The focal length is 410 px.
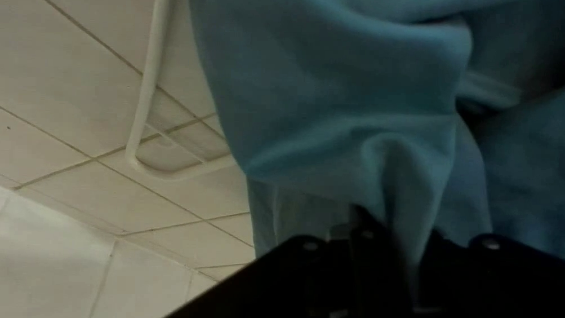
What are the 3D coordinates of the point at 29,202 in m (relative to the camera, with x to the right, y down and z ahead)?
(-0.235, 0.041, 0.395)

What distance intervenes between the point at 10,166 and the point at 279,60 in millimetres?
303

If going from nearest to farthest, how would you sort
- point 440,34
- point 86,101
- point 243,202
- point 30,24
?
point 440,34
point 30,24
point 86,101
point 243,202

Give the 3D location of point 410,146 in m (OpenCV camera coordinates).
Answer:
(0.042, -0.004, 0.133)

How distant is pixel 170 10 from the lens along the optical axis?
0.579 feet

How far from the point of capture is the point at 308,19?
125 mm

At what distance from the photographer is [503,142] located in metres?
0.160

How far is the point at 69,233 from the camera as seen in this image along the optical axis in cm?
41.8

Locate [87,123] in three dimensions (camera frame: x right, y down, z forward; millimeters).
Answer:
(-123, -22, 267)

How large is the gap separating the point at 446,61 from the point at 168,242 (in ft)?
1.260

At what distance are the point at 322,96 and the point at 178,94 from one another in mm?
110

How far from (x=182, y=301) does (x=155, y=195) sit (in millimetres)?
225

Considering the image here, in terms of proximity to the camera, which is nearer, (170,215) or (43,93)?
(43,93)

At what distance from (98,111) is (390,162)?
7.49 inches

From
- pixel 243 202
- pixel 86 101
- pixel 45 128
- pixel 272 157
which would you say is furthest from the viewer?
pixel 243 202

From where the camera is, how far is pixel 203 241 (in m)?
0.430

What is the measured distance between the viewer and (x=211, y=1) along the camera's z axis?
13.6 cm

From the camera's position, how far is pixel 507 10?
142 millimetres

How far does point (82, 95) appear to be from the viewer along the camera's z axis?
24.3cm

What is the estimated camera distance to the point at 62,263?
410 millimetres

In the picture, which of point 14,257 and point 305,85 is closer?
point 305,85

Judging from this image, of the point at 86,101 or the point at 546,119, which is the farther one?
the point at 86,101

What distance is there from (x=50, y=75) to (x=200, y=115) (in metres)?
0.082
